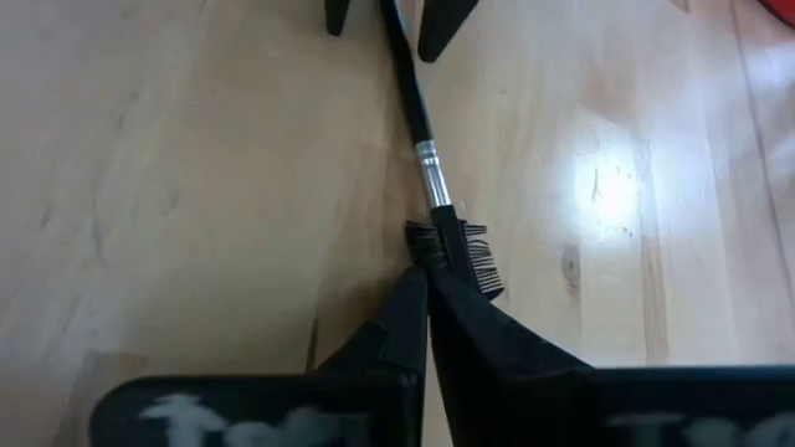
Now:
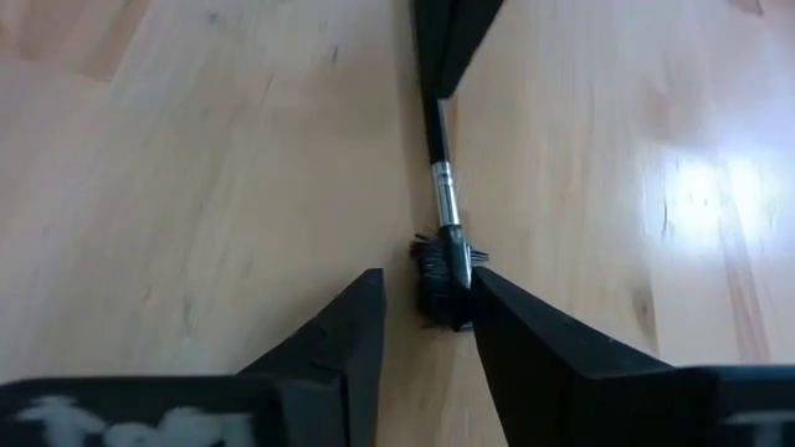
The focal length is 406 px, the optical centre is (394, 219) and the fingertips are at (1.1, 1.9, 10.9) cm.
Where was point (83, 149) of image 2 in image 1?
out of view
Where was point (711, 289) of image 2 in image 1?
[627, 259]
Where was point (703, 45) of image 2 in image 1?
[639, 29]
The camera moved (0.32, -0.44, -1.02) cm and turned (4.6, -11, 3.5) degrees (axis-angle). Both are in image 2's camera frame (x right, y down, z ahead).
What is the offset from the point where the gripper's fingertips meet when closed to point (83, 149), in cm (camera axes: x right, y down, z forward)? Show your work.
Same point in image 1: out of view, so can't triangulate
Depth by eye ≈ 9.5 cm
Right of the camera ≈ -7.4 cm
Down from the camera ≈ -1.7 cm
Offset = (right, down, depth) - fingertips = (-7.4, -1.7, 9.5) - (1.1, 1.9, 10.9) = (-8.5, -3.6, -1.4) cm
Is that point where the fingertips would close? no
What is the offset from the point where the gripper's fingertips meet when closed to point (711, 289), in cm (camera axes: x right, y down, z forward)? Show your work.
Same point in image 1: (627, 259)
Lens distortion: small
Corrected for the turn = (627, 259) rotated by (-4.6, 11, -3.5) degrees = (752, 281)
Shift in x = 752 - 711 = 41 px
Pixels from centre = 752 - 394 = 358 px
Depth = (focal length * move right - pixels from centre * move ahead) / shift = (406 * 0.32 - 358 * (-1.02)) / 41 = (129.92 - (-365.16)) / 41 = 495.08 / 41 = 12.1 cm
Right of the camera ≈ 9.6 cm
Down from the camera ≈ 2.1 cm
Offset = (right, down, depth) - fingertips = (9.6, 2.1, 12.1) - (1.1, 1.9, 10.9) = (8.5, 0.2, 1.2) cm
Is that point where the fingertips would close? no
